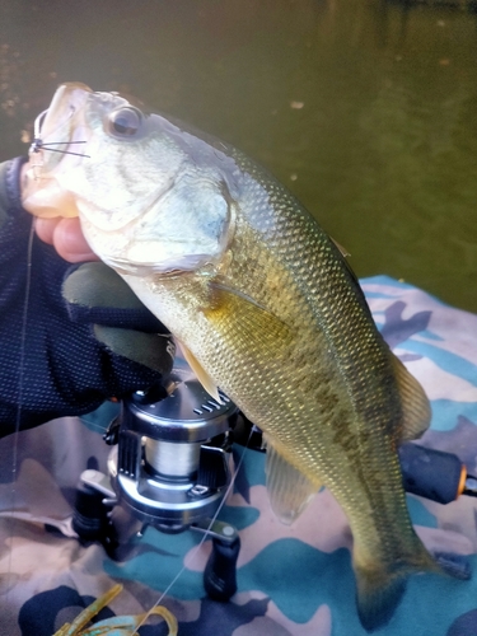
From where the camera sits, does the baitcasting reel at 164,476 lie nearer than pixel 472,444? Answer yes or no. yes
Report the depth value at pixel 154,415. 37.0 centimetres
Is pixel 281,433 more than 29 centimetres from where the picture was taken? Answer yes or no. yes
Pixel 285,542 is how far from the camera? 46.4 centimetres
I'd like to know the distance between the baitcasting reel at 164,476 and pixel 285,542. 10.4 centimetres
